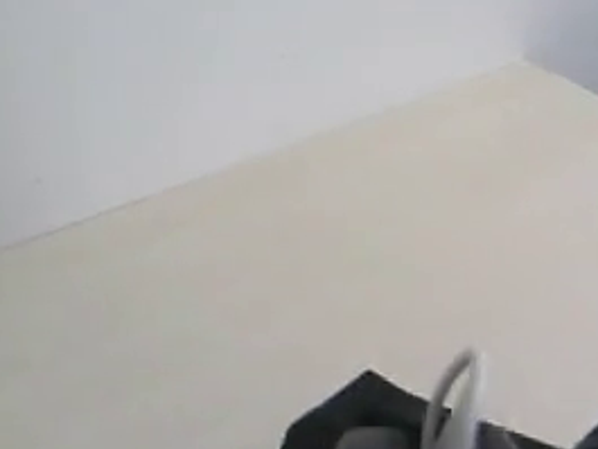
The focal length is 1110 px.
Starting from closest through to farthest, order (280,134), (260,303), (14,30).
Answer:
1. (14,30)
2. (260,303)
3. (280,134)

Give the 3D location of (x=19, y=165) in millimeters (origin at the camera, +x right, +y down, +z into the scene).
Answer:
(-173, -37, 715)

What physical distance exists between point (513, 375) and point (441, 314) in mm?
70

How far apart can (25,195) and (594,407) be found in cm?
38.3

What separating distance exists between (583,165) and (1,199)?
1.573 feet

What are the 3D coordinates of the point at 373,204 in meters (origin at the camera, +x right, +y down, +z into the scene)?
(0.057, -0.015, 0.842)

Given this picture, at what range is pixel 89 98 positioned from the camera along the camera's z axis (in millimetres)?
724

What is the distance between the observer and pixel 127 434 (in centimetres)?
61.7

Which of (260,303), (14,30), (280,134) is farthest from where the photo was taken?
(280,134)

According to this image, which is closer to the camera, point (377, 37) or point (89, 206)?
point (89, 206)

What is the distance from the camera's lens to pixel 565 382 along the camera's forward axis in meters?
0.69

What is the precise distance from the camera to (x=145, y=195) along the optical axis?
80.6 centimetres

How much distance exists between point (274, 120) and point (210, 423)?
0.996 feet

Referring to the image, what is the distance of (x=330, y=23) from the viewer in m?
0.85

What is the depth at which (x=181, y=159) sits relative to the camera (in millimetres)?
813

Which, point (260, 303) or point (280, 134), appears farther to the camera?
point (280, 134)

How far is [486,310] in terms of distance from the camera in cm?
74.4

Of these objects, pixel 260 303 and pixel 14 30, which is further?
pixel 260 303

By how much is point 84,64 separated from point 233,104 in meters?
0.14

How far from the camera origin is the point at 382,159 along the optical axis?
90.4cm

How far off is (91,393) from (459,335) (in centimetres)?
23.4

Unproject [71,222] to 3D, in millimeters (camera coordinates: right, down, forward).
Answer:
(-152, -2, 771)

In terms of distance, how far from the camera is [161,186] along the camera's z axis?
81.4cm
